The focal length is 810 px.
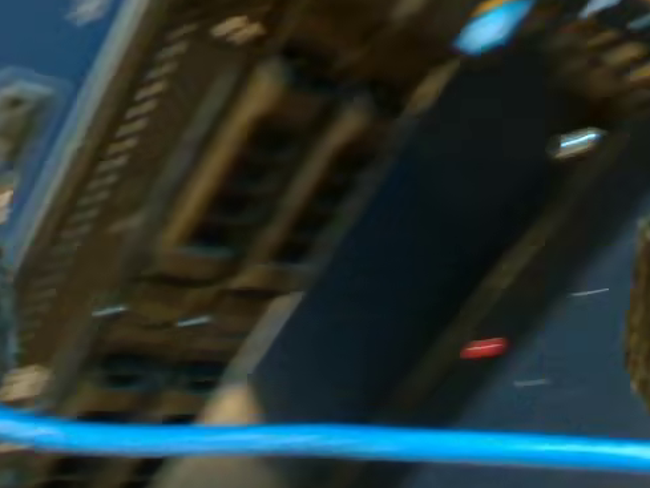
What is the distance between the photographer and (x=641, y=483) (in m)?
0.323

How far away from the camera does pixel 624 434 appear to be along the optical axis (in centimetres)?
32.8

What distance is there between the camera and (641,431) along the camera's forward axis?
322 mm

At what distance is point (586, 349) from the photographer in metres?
0.348
